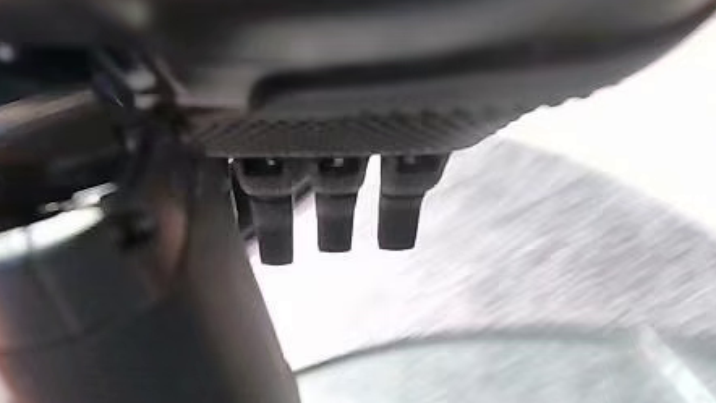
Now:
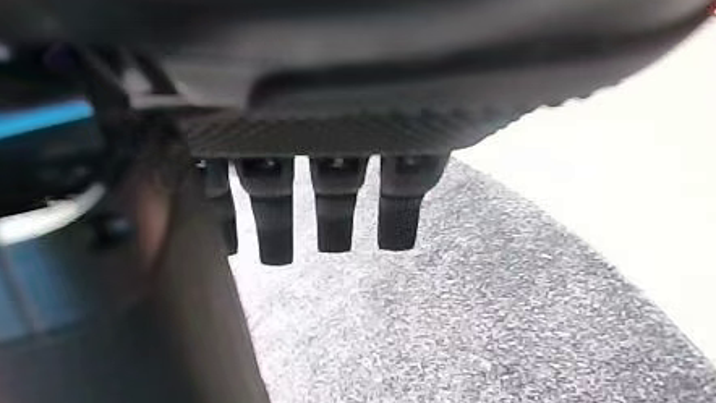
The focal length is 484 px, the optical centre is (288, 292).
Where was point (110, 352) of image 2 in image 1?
on the gripper
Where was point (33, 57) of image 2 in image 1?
on the gripper
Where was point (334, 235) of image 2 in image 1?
on the gripper
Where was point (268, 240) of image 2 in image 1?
on the gripper
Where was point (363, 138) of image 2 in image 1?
on the gripper
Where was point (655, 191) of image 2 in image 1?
out of view
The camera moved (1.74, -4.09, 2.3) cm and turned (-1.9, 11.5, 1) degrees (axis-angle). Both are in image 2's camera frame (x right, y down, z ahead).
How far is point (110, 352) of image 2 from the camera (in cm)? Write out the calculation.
Match in image 1: it moves with the camera, so can't triangulate
Estimated depth: about 5.0 cm
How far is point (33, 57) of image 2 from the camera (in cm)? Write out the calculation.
Match in image 1: it moves with the camera, so can't triangulate
Estimated depth: about 4.8 cm
